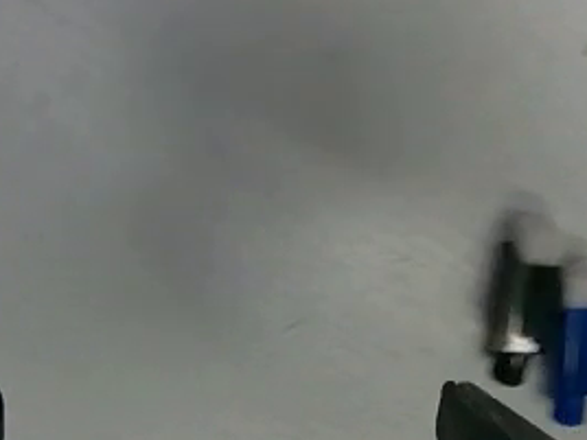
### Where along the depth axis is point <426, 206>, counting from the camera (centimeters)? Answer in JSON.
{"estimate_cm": 19.7}

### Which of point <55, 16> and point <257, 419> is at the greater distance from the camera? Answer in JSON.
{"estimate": "point <257, 419>"}

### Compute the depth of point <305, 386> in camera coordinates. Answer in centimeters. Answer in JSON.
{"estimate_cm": 21.4}

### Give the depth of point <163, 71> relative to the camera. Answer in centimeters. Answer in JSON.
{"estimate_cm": 18.7}

